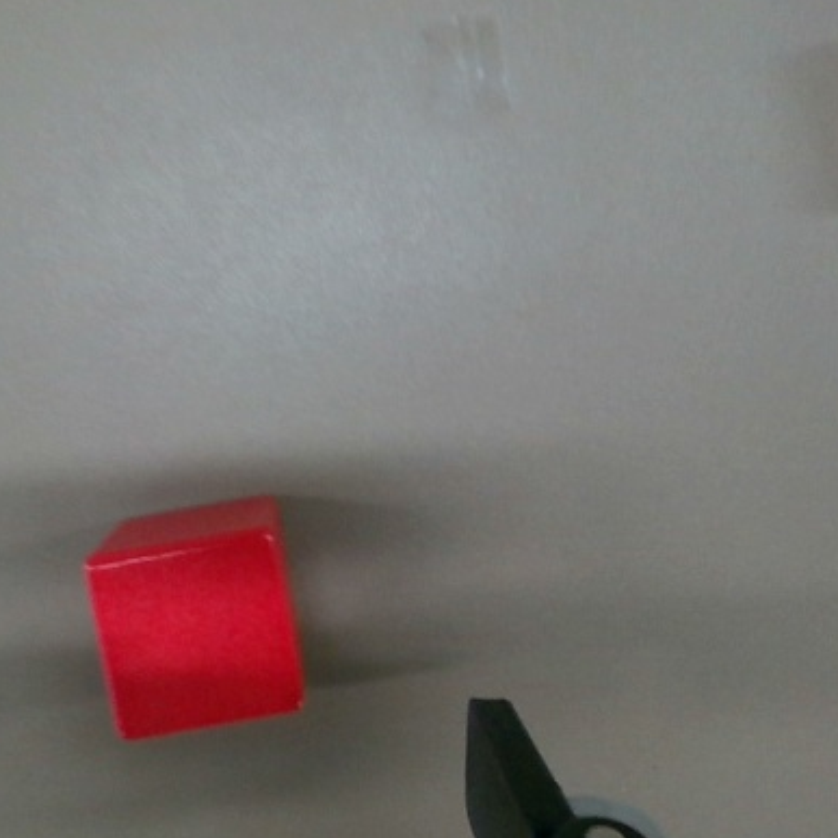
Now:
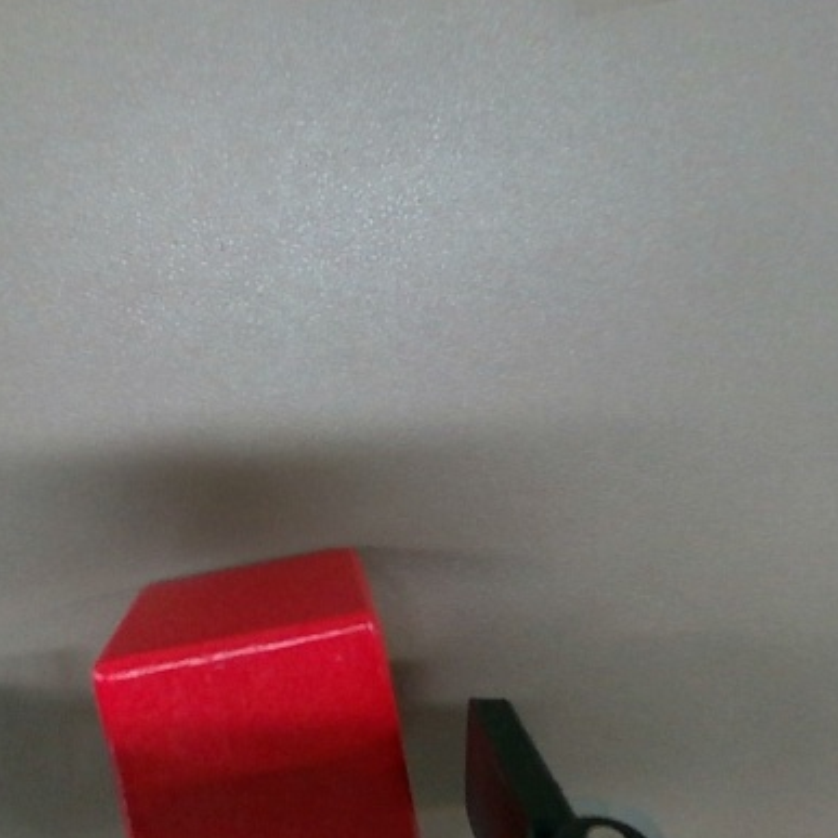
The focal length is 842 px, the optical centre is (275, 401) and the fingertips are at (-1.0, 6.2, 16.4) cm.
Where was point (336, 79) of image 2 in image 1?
[265, 159]
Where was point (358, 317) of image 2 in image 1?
[277, 329]
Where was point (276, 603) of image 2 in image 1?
[210, 524]
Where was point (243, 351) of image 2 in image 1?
[196, 353]
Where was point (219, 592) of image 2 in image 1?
[172, 521]
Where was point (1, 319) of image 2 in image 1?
[20, 327]
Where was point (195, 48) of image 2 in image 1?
[162, 131]
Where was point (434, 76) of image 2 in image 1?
[336, 160]
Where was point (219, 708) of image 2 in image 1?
[169, 591]
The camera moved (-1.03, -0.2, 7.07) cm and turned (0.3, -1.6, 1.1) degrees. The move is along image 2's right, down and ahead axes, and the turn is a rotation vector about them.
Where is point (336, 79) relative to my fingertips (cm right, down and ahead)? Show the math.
In image 1: (265, 159)
Lens distortion: small
With the camera's turn undone = (265, 159) rotated by (-0.3, 1.6, -1.1) degrees = (284, 164)
Shift in y = 164 - 79 = 85 px
Pixels from centre = 164 - 401 = -237 px
Depth = (focal length · move down - pixels from centre · move ahead) / shift = (842 · (-0.2) - (-237) · 7.07) / 85 = (-168.4 - (-1675.59)) / 85 = 1507.19 / 85 = 17.7 cm
Right of the camera = (x - centre x) · depth / focal length = (336 - 275) · 17.7 / 842 = 1.3 cm
Down from the camera = (y - centre y) · depth / focal length = (79 - 401) · 17.7 / 842 = -6.8 cm
From the fingertips = (right, down, depth) - fingertips = (1.3, -6.8, 17.7) - (-1.0, 6.2, 16.4) = (2.3, -13.0, 1.3) cm
Between the fingers? no
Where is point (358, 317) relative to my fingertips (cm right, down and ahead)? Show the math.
In image 1: (277, 329)
Lens distortion: small
With the camera's turn undone = (277, 329) rotated by (-0.3, 1.6, -1.1) degrees = (299, 333)
Shift in x = 299 - 358 = -59 px
Pixels from centre = 299 - 275 = 24 px
Depth = (focal length · move right - pixels from centre · move ahead) / shift = (842 · (-1.03) - 24 · 7.07) / (-59) = (-867.26 - 169.68) / (-59) = -1036.94 / (-59) = 17.6 cm
Right of the camera = (x - centre x) · depth / focal length = (358 - 275) · 17.6 / 842 = 1.7 cm
Down from the camera = (y - centre y) · depth / focal length = (317 - 401) · 17.6 / 842 = -1.8 cm
From the fingertips = (right, down, depth) - fingertips = (1.7, -1.8, 17.6) - (-1.0, 6.2, 16.4) = (2.7, -8.0, 1.2) cm
Between the fingers? no
